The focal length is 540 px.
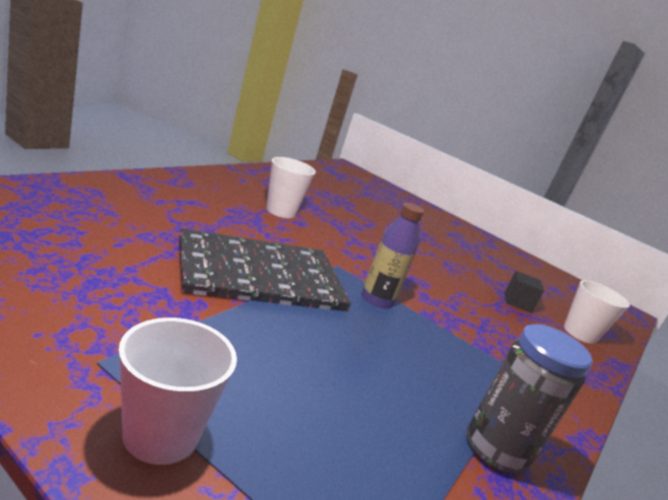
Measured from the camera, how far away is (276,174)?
92.5 centimetres

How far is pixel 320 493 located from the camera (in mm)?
440

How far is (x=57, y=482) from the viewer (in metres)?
0.381

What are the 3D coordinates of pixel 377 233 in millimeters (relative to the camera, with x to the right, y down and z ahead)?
(82, -31, 1027)

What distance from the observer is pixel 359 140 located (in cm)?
142.4

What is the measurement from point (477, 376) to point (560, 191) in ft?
7.633

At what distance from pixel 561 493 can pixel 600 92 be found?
247.2cm

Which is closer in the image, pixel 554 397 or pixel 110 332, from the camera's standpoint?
pixel 554 397

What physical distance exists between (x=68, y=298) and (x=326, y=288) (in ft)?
1.040

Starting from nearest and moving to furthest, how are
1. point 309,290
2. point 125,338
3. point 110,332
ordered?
point 125,338
point 110,332
point 309,290

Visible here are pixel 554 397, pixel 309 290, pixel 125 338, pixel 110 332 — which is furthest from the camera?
pixel 309 290

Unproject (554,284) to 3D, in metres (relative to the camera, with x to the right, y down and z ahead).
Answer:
(0.441, 0.069, 1.076)

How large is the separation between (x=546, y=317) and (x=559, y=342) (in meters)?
0.433

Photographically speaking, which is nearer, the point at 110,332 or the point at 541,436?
the point at 541,436

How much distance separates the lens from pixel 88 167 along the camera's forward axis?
2613 mm

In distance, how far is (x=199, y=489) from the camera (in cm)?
41.1

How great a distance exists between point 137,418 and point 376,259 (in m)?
0.425

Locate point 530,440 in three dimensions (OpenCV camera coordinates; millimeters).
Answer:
(186, 181, 507)

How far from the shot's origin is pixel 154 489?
400 mm

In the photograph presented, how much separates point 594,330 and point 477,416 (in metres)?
0.418

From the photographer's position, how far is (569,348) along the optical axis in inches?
19.76

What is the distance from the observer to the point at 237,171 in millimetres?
1100

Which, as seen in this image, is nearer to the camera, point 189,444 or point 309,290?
point 189,444
